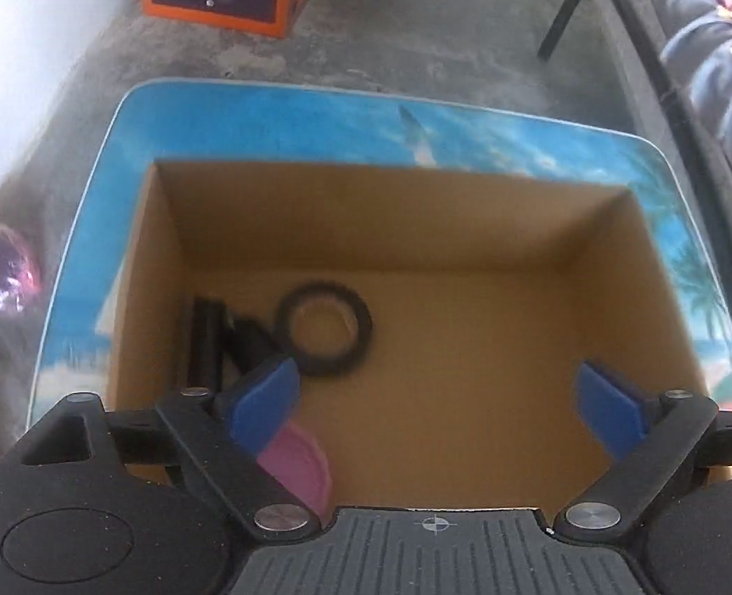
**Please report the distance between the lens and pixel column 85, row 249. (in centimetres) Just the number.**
36.4

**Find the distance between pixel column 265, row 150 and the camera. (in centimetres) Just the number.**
44.4

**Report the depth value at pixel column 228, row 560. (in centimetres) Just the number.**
5.8

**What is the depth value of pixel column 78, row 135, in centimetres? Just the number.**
101.7

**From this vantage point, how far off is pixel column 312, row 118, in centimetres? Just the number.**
47.2

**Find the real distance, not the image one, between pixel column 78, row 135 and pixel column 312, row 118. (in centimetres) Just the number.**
83.6

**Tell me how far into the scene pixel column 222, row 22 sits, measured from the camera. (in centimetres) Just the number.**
125.5

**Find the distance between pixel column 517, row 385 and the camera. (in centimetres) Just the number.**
36.7

